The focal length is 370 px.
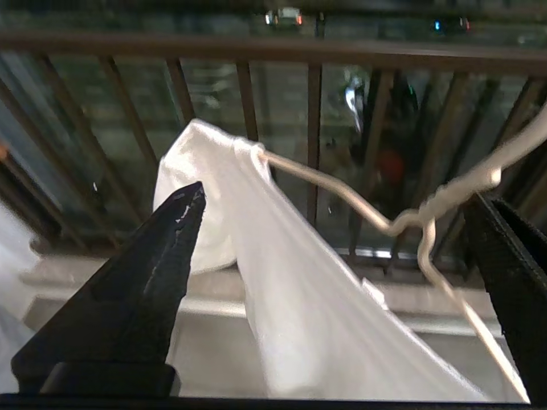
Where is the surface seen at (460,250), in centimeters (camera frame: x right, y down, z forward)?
(57.0, 13.8, 108.4)

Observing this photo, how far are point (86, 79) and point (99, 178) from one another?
36.3 cm

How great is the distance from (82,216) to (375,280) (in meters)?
0.97

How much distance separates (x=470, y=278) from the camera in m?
1.11

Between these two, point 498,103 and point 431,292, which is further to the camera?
point 431,292

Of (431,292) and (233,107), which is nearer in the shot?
(233,107)

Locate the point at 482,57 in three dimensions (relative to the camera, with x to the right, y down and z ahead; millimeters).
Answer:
(334, -236, 565)

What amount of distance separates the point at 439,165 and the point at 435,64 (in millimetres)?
314

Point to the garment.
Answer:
(290,296)

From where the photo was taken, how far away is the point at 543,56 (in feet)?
1.84

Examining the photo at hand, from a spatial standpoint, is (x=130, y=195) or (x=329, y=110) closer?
(x=329, y=110)

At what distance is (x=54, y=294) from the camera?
132.7 centimetres

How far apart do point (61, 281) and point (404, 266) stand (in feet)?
3.63

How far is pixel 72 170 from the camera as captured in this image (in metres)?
1.06

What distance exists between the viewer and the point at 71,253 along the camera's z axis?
1.29m

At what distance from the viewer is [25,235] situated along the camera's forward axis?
1239 millimetres

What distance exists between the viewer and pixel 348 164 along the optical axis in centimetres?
87.8

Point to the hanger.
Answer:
(450, 194)

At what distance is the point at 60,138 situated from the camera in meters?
0.94
